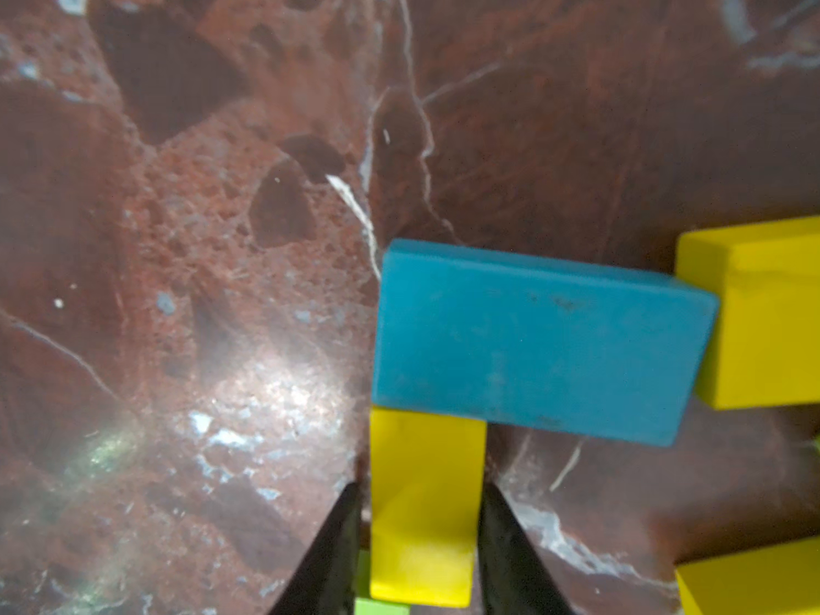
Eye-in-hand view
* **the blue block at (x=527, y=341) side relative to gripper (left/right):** Right.
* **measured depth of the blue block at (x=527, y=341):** 6.9 centimetres.
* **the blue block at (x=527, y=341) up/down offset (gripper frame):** 4.9 centimetres up.
